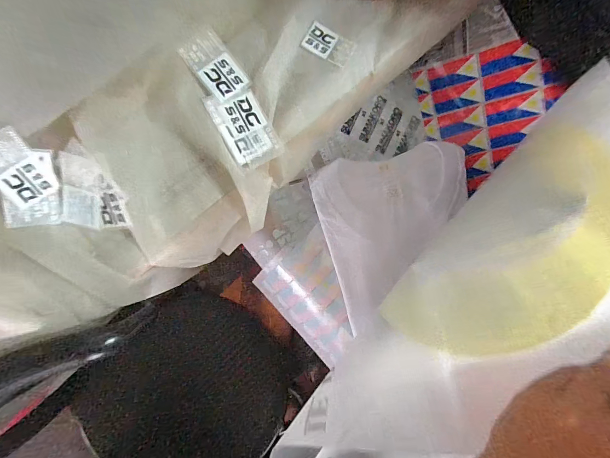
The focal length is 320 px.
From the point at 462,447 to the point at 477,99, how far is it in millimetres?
408

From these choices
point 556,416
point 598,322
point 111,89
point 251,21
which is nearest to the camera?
point 556,416

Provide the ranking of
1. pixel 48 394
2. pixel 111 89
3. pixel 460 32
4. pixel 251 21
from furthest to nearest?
pixel 48 394
pixel 460 32
pixel 251 21
pixel 111 89

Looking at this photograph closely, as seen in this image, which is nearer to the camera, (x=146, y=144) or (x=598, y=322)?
(x=598, y=322)

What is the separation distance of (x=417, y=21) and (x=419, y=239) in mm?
257

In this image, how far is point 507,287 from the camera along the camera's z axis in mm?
277

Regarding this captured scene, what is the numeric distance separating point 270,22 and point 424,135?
247 millimetres

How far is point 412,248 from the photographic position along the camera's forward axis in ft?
1.434

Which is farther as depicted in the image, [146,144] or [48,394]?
[48,394]

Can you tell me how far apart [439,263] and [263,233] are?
0.242m

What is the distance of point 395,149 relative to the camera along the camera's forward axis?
1.459 feet

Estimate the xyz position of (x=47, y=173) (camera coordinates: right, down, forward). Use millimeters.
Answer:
(-235, -50, 291)

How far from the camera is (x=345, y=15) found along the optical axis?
33.3 cm

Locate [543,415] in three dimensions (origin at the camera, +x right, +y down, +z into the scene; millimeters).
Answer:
(139, 109, 186)

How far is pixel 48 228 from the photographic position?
0.997ft

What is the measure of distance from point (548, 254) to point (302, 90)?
0.266 meters

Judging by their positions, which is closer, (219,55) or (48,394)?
(219,55)

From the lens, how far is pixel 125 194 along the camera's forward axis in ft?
0.977

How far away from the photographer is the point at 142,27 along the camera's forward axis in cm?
28.2

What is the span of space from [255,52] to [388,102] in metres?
0.200

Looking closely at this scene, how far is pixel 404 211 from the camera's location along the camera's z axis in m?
0.439

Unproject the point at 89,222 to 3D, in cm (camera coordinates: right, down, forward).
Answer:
(-21.0, -0.7, 31.0)

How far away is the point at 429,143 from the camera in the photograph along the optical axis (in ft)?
1.417
